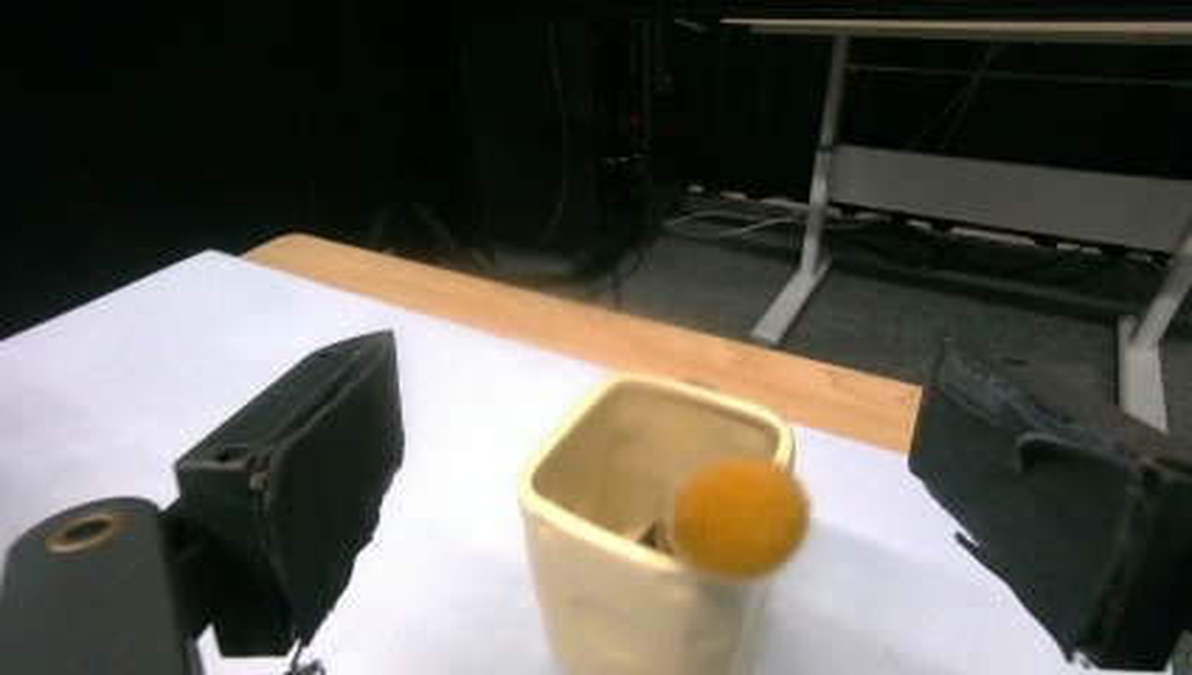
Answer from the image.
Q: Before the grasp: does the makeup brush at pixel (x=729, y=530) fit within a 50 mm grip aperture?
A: yes
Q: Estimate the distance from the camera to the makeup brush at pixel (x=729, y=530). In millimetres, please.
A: 146 mm
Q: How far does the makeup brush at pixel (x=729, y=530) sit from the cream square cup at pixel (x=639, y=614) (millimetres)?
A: 73 mm
